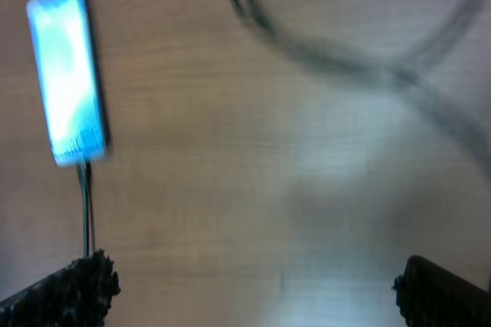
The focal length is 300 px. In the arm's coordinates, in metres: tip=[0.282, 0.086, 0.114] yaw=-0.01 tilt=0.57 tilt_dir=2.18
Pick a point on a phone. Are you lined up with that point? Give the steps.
Phone: at (57, 15)
Spot straight below the gripper: (323, 214)
Offset right in the picture ≈ -0.273 m
Offset up in the picture ≈ 0.192 m
Picture right, in the arm's axes = (cos(yaw), sin(yaw)) = (cos(-0.01), sin(-0.01)) = (1.000, -0.010)
Picture up, in the arm's axes = (-sin(yaw), cos(yaw)) = (0.010, 1.000)
Move = offset right × picture right + offset up × picture up = -0.273 × (1.000, -0.010) + 0.192 × (0.010, 1.000) = (-0.271, 0.195) m
Goal = tip + move = (0.282, 0.086) + (-0.271, 0.195) = (0.011, 0.281) m
Length of the move = √((-0.271)² + 0.195²) = 0.334 m
Lined up (within 0.02 m)? 0.334 ≥ 0.02, so no
